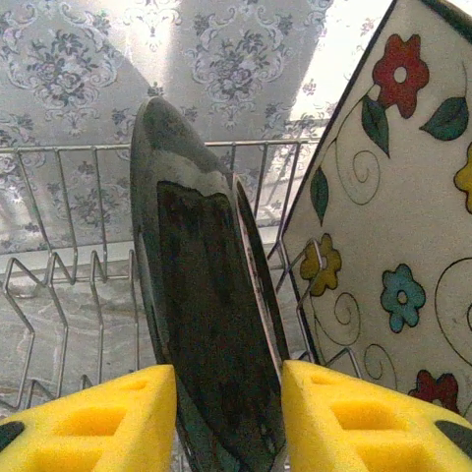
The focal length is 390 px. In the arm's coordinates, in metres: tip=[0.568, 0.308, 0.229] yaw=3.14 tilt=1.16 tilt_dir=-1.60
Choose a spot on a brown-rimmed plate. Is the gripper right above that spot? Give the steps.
Brown-rimmed plate: pixel (205, 324)
Where the gripper would land: (224, 414)
Gap right in the picture: about -0.006 m
Gap up in the picture: about 0.022 m
Picture right, in the arm's axes = (cos(yaw), sin(yaw)) = (cos(3.14), sin(3.14)) = (-1.000, 0.002)
Picture up, in the arm's axes = (-sin(yaw), cos(yaw)) = (-0.002, -1.000)
Move = gap right * picture right + gap up * picture up = -0.006 * (-1.000, 0.002) + 0.022 * (-0.002, -1.000) = (0.006, -0.022) m
Target = tip + move = (0.568, 0.308) + (0.006, -0.022) = (0.574, 0.286) m
Length of the move = sqrt(0.006^2 + (-0.022)^2) = 0.023 m
Lined up (within 0.02 m)? 0.023 >= 0.02, so no
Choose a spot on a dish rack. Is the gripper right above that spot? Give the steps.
Dish rack: pixel (57, 157)
Where the gripper would land: (224, 414)
Gap right in the picture: about -0.115 m
Gap up in the picture: about 0.190 m
Picture right, in the arm's axes = (cos(yaw), sin(yaw)) = (cos(3.14), sin(3.14)) = (-1.000, 0.002)
Picture up, in the arm's axes = (-sin(yaw), cos(yaw)) = (-0.002, -1.000)
Move = gap right * picture right + gap up * picture up = -0.115 * (-1.000, 0.002) + 0.190 * (-0.002, -1.000) = (0.115, -0.190) m
Target = tip + move = (0.568, 0.308) + (0.115, -0.190) = (0.683, 0.118) m
Length of the move = sqrt(0.115^2 + (-0.190)^2) = 0.222 m
Lined up (within 0.02 m)? 0.222 >= 0.02, so no
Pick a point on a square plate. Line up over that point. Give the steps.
Square plate: pixel (431, 246)
Where the gripper would land: (224, 414)
Gap right in the picture: about 0.106 m
Gap up in the picture: about 0.086 m
Picture right, in the arm's axes = (cos(yaw), sin(yaw)) = (cos(3.14), sin(3.14)) = (-1.000, 0.002)
Picture up, in the arm's axes = (-sin(yaw), cos(yaw)) = (-0.002, -1.000)
Move = gap right * picture right + gap up * picture up = 0.106 * (-1.000, 0.002) + 0.086 * (-0.002, -1.000) = (-0.106, -0.086) m
Target = tip + move = (0.568, 0.308) + (-0.106, -0.086) = (0.462, 0.222) m
Length of the move = sqrt((-0.106)^2 + (-0.086)^2) = 0.136 m
Already lined up (within 0.02 m)? 0.136 >= 0.02, so no
